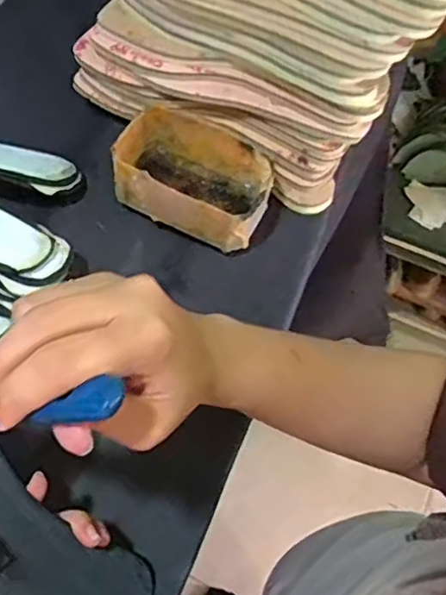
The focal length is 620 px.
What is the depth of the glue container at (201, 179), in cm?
52.4
